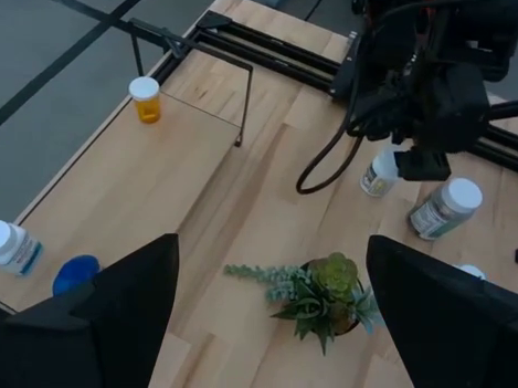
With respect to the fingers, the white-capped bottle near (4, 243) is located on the left.
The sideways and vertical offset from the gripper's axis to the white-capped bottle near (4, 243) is 28.7 centimeters to the left and 13.8 centimeters down.
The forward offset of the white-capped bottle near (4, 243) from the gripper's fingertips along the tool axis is 26.2 centimeters.
